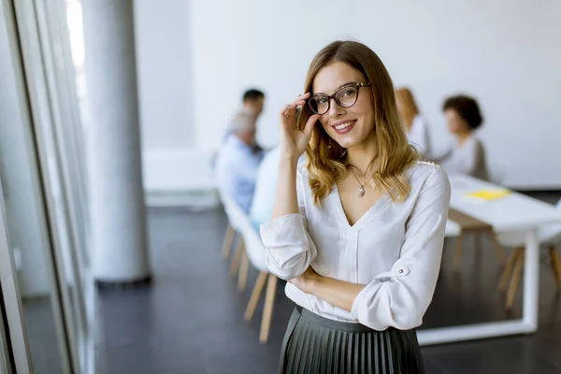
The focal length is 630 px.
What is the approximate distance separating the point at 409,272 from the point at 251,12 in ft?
21.8

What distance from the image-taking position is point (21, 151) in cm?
218

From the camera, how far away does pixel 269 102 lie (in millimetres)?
8125

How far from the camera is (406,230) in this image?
178 centimetres

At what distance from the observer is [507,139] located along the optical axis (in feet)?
27.6

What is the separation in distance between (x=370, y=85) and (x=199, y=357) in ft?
8.86

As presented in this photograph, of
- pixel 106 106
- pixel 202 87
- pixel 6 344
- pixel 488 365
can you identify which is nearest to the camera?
pixel 6 344

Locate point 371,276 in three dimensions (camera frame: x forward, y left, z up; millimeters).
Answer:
(1803, -259, -254)

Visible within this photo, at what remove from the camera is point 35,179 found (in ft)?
7.71

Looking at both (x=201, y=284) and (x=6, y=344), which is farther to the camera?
(x=201, y=284)

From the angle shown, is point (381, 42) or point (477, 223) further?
point (381, 42)

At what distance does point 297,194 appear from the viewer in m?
1.88

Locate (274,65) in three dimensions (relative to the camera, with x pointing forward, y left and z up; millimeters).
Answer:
(8031, 77, 1532)

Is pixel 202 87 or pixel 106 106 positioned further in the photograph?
pixel 202 87

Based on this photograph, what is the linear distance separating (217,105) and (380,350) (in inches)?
254

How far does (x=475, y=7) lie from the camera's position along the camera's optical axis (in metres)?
8.07

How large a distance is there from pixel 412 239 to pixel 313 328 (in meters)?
0.43

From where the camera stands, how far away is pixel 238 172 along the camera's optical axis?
521cm

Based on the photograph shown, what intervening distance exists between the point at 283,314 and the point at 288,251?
2.90 metres

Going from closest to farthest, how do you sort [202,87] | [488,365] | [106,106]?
[488,365] → [106,106] → [202,87]

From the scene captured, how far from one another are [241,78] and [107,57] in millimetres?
3380

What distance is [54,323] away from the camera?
2.63 m

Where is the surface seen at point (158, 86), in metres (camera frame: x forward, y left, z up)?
(7.90, 1.52, 1.25)
